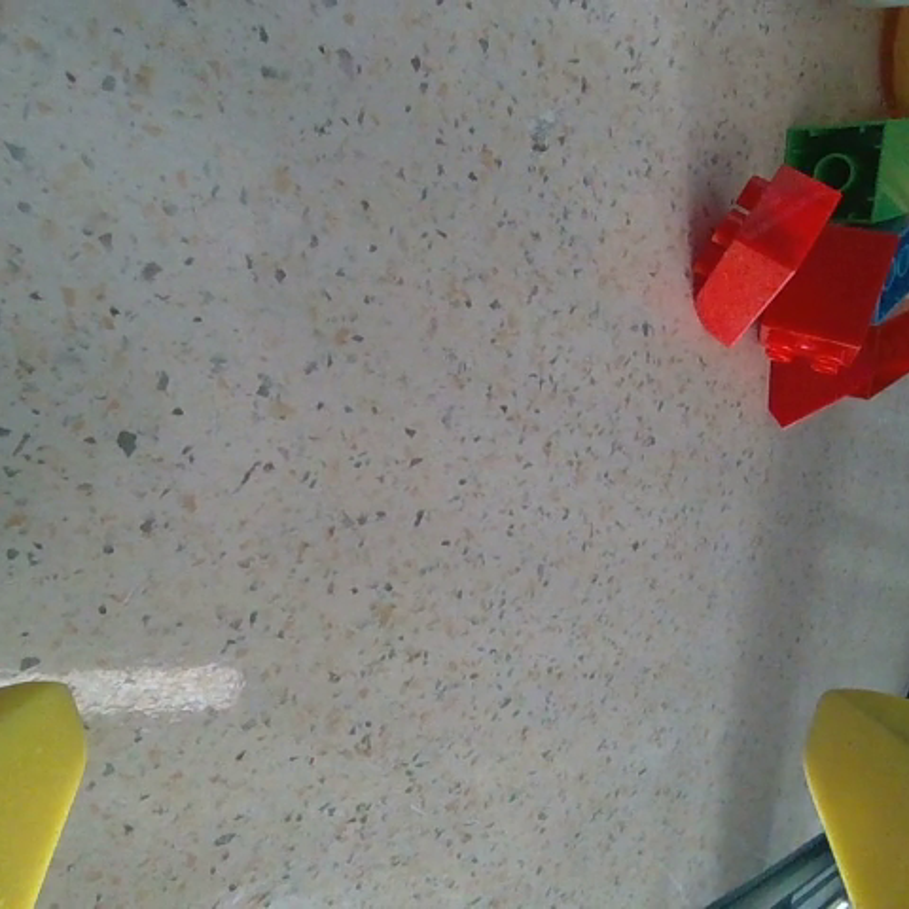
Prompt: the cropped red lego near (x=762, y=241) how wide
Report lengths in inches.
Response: 1.0

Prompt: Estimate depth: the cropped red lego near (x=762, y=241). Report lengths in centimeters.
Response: 20.6

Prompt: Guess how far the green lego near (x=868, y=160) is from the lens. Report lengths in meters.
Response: 0.239

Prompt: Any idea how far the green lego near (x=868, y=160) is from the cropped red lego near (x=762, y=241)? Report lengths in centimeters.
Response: 6.9

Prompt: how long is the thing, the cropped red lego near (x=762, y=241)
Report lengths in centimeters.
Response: 5.2

